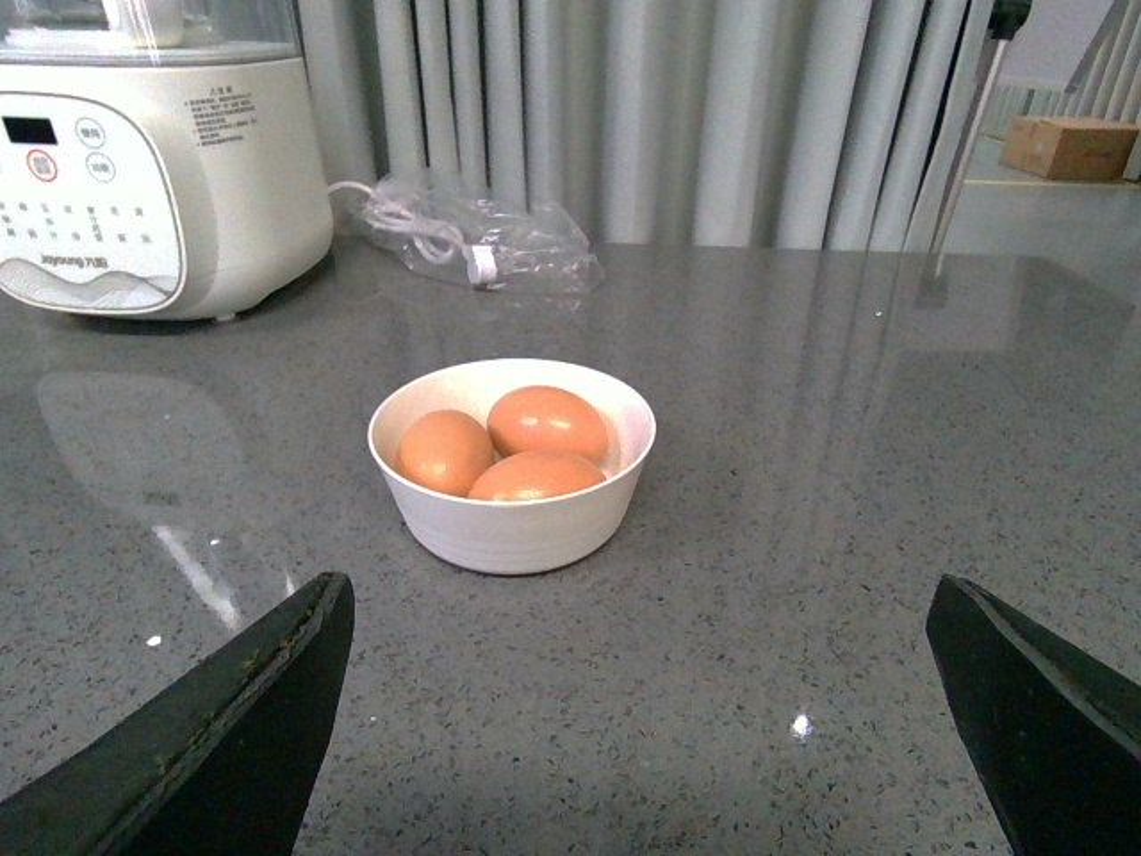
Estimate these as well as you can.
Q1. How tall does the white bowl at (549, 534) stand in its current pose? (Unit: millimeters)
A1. about 46 mm

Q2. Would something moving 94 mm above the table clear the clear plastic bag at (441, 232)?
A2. yes

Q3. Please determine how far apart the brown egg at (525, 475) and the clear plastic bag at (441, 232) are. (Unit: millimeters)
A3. about 397 mm

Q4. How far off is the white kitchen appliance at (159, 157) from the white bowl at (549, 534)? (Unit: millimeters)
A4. about 342 mm

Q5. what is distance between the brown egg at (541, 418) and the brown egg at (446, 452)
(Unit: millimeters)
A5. about 50 mm

